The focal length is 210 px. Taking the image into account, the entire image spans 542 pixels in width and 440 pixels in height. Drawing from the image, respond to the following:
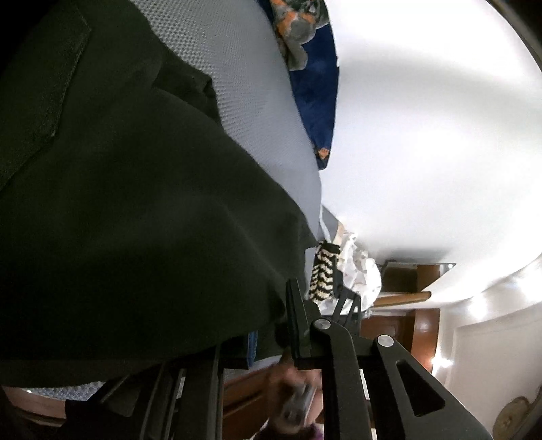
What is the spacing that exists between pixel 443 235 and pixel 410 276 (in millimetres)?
1041

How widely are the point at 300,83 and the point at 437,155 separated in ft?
1.806

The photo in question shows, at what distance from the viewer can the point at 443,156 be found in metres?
0.534

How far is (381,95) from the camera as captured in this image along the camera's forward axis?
1.491 feet

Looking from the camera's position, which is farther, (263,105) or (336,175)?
(336,175)

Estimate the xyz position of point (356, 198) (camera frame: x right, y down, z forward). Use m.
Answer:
(0.379, -0.128, 0.884)

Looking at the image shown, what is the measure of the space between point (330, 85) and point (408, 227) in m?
0.860

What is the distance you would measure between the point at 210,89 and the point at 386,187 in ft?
2.658

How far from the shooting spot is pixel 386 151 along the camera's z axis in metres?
0.623

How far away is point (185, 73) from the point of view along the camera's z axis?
12.9 centimetres

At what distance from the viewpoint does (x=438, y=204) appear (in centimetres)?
73.2

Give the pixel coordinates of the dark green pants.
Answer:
[119,203]

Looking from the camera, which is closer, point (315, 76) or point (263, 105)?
point (263, 105)

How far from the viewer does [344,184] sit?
32.71 inches

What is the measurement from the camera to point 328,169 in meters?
0.780

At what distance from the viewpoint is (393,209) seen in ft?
2.856

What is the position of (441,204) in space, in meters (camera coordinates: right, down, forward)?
(0.777, -0.102, 0.721)

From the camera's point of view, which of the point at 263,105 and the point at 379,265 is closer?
the point at 263,105
